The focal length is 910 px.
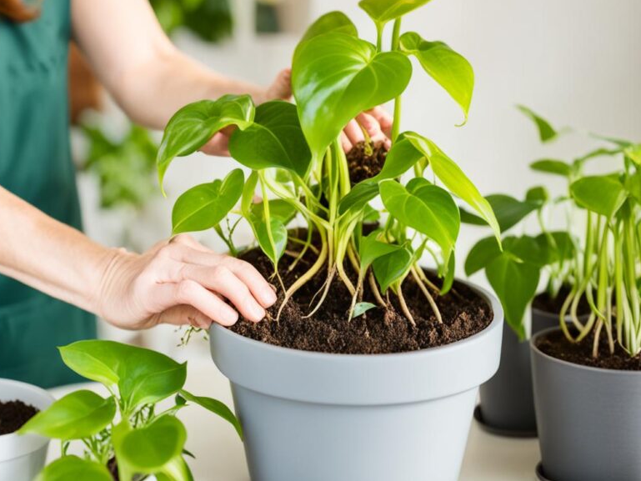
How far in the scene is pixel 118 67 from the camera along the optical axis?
139 cm

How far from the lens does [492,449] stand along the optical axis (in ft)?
3.16

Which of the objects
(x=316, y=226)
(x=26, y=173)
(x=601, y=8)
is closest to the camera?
(x=316, y=226)

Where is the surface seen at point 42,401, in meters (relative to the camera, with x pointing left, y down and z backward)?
(0.25, 0.15, -0.81)

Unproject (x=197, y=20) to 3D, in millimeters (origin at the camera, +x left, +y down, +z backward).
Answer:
(369, -658, -2709)

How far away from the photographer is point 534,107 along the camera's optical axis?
178 centimetres

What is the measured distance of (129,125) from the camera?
2.95 meters

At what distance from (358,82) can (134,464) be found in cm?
30

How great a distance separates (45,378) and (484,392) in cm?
77

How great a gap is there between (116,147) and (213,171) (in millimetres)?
371

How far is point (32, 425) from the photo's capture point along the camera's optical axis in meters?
0.66

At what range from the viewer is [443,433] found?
2.46 ft

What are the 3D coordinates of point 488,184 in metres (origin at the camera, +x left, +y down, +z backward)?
(-0.34, -0.11, -1.89)

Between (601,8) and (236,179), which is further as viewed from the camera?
(601,8)

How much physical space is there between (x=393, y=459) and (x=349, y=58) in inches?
12.7

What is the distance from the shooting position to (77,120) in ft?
10.1

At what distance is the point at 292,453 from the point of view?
29.6 inches

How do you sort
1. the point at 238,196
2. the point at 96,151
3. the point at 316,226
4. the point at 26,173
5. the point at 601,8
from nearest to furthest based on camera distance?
the point at 238,196 → the point at 316,226 → the point at 26,173 → the point at 601,8 → the point at 96,151

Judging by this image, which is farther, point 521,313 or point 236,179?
point 521,313

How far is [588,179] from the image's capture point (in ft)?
2.68

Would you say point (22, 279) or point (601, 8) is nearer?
point (22, 279)

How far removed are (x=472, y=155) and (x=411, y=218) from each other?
4.14 feet

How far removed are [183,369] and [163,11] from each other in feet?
6.96
